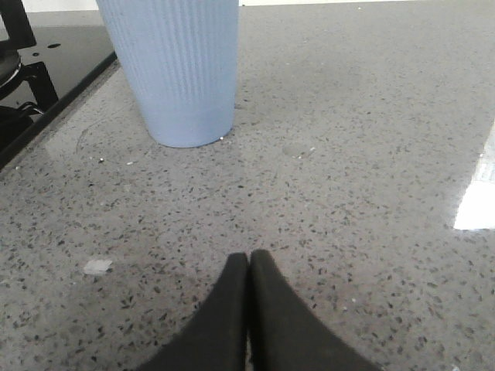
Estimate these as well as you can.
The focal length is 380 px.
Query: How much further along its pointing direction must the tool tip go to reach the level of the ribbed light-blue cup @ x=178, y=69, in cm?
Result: 10.5 cm
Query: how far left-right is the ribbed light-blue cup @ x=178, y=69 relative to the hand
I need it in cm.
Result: left 3.7 cm
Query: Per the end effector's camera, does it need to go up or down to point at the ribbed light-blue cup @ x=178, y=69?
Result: up
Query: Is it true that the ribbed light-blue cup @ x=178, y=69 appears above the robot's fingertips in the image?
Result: yes
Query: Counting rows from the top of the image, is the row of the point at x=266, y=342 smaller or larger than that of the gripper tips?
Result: larger
